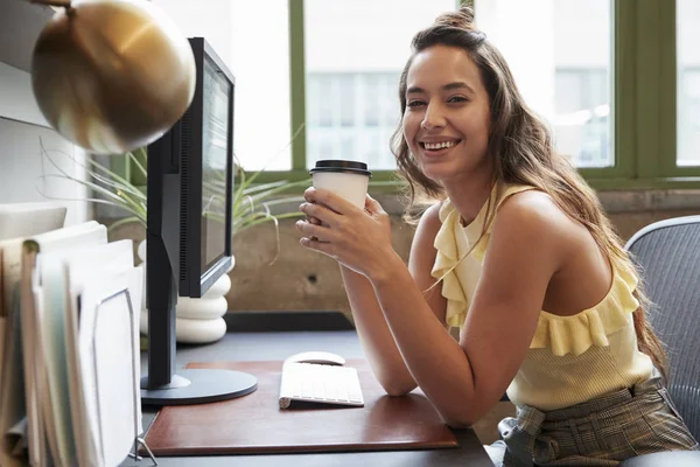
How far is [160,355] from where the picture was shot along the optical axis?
1.26m

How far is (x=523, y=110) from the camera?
4.70 feet

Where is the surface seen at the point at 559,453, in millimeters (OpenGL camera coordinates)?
(348, -365, -1341)

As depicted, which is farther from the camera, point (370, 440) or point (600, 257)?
point (600, 257)

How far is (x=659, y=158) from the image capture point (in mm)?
2533

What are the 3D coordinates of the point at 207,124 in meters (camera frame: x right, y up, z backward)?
(-0.21, 0.16, -1.19)

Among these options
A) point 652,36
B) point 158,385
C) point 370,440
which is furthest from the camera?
point 652,36

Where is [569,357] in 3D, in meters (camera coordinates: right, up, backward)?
(0.38, -0.21, -1.38)

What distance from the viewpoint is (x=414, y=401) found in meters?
1.30

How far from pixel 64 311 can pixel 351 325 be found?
139cm

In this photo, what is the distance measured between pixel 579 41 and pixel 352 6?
736 millimetres

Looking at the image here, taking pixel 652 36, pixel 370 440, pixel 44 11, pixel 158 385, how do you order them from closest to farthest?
1. pixel 370 440
2. pixel 158 385
3. pixel 44 11
4. pixel 652 36

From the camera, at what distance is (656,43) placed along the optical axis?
99.1 inches

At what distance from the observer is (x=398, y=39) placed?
2568 mm

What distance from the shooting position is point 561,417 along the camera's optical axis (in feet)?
4.51

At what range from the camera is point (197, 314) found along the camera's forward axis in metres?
1.80

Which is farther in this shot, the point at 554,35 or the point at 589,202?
the point at 554,35

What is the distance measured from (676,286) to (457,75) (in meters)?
0.60

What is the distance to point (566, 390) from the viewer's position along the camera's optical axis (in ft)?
4.51

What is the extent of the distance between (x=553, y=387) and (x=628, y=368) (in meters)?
0.14

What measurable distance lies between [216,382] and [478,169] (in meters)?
0.60

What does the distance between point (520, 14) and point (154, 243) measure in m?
1.69

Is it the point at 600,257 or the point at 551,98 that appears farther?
the point at 551,98
